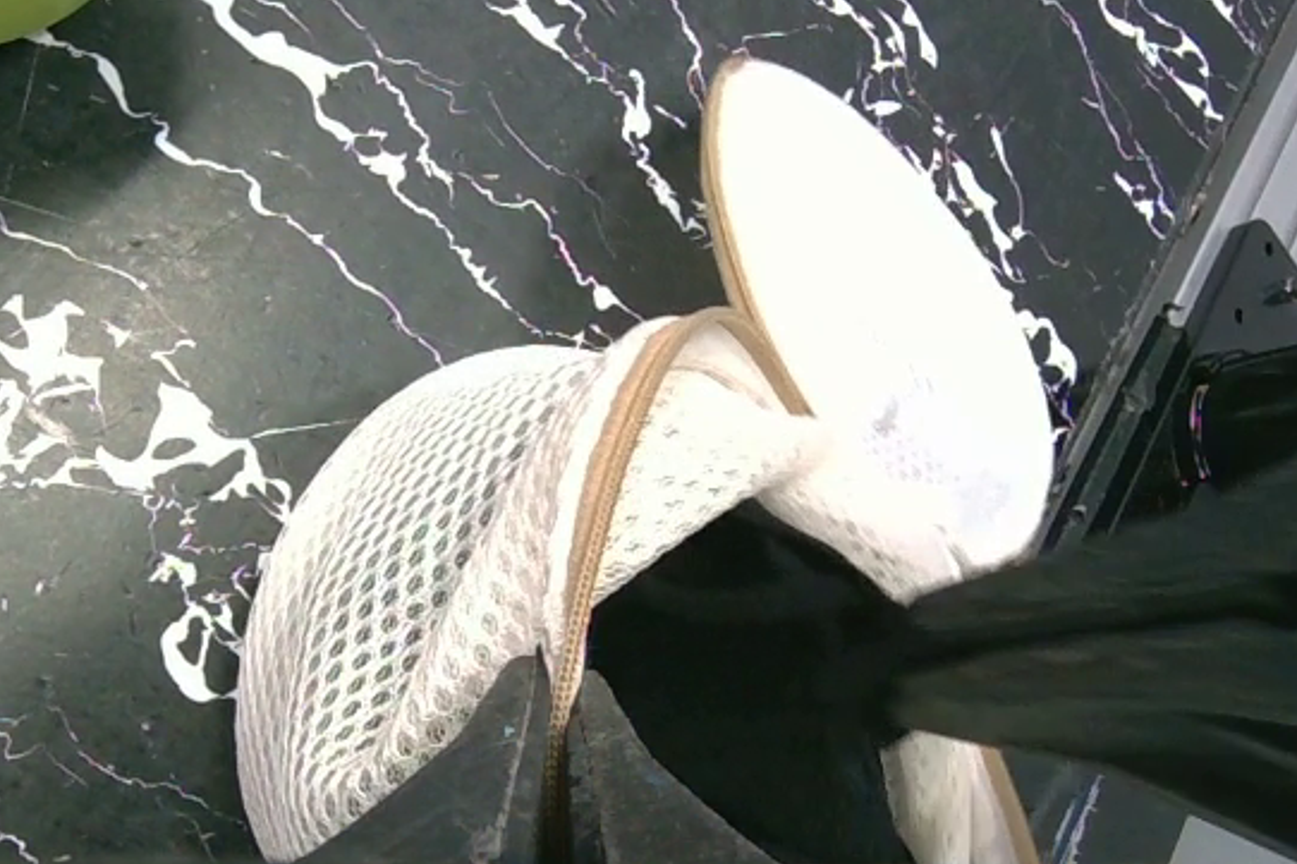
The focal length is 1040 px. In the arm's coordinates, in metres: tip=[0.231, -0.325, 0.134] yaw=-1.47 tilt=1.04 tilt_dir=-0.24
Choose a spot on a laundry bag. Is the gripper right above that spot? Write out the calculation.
Laundry bag: pixel (542, 501)
Going straight down, the gripper lands at: (328, 669)
Error right in the image ≈ -0.002 m
Error up in the image ≈ 0.027 m
Image right, in the arm's axes = (cos(yaw), sin(yaw)) = (cos(-1.47), sin(-1.47)) = (0.101, -0.995)
Image up, in the arm's axes = (-sin(yaw), cos(yaw)) = (0.995, 0.101)
Move = error right × image right + error up × image up = -0.002 × (0.101, -0.995) + 0.027 × (0.995, 0.101) = (0.027, 0.005) m
New position = tip + move = (0.231, -0.325) + (0.027, 0.005) = (0.258, -0.320) m
Distance to move = √(0.027² + 0.005²) = 0.027 m
Lined up (within 0.02 m)? 0.027 ≥ 0.02, so no
